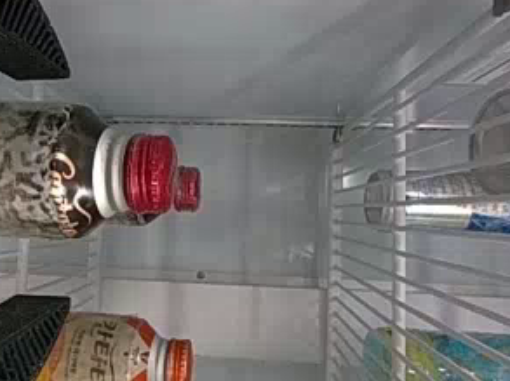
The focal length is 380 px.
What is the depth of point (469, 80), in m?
0.287
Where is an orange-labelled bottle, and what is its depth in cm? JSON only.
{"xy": [112, 359], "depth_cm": 28.2}
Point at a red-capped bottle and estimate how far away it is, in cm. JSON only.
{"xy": [18, 169], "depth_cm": 15.2}
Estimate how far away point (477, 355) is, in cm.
27.4
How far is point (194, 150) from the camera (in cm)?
46.3
